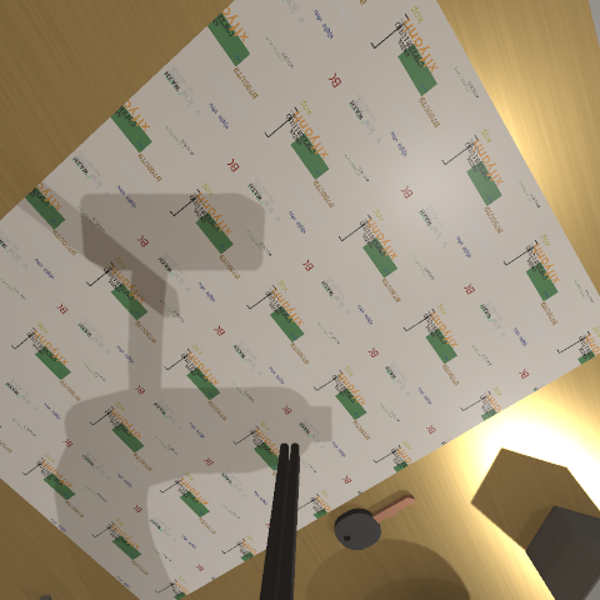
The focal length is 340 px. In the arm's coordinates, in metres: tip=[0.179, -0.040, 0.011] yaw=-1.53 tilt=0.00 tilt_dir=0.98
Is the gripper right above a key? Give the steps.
Key: at (366, 524)
Spot straight below the gripper: (295, 401)
Error right in the image: about 0.036 m
Error up in the image: about -0.073 m
Image right, in the arm's axes = (cos(yaw), sin(yaw)) = (cos(-1.53), sin(-1.53)) = (0.041, -0.999)
Image up, in the arm's axes = (-sin(yaw), cos(yaw)) = (0.999, 0.041)
Move = error right * image right + error up * image up = 0.036 * (0.041, -0.999) + (-0.073) * (0.999, 0.041) = (-0.071, -0.039) m
Goal = tip + move = (0.179, -0.040) + (-0.071, -0.039) = (0.108, -0.079) m
Length of the move = sqrt((-0.071)^2 + (-0.039)^2) = 0.081 m
Lined up (within 0.02 m)? 0.081 >= 0.02, so no
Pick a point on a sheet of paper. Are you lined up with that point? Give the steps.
Sheet of paper: at (256, 290)
Spot straight below the gripper: (295, 401)
Error right in the image: about -0.016 m
Error up in the image: about 0.057 m
Image right, in the arm's axes = (cos(yaw), sin(yaw)) = (cos(-1.53), sin(-1.53)) = (0.041, -0.999)
Image up, in the arm's axes = (-sin(yaw), cos(yaw)) = (0.999, 0.041)
Move = error right * image right + error up * image up = -0.016 * (0.041, -0.999) + 0.057 * (0.999, 0.041) = (0.056, 0.018) m
Goal = tip + move = (0.179, -0.040) + (0.056, 0.018) = (0.235, -0.022) m
Length of the move = sqrt(0.056^2 + 0.018^2) = 0.059 m
Lined up (within 0.02 m)? 0.059 >= 0.02, so no
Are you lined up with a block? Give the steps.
Block: at (591, 560)
Spot straight below the gripper: (295, 401)
Error right in the image: about 0.134 m
Error up in the image: about -0.067 m
Image right, in the arm's axes = (cos(yaw), sin(yaw)) = (cos(-1.53), sin(-1.53)) = (0.041, -0.999)
Image up, in the arm's axes = (-sin(yaw), cos(yaw)) = (0.999, 0.041)
Move = error right * image right + error up * image up = 0.134 * (0.041, -0.999) + (-0.067) * (0.999, 0.041) = (-0.061, -0.137) m
Goal = tip + move = (0.179, -0.040) + (-0.061, -0.137) = (0.118, -0.177) m
Length of the move = sqrt((-0.061)^2 + (-0.137)^2) = 0.150 m
Lined up (within 0.02 m)? 0.150 >= 0.02, so no
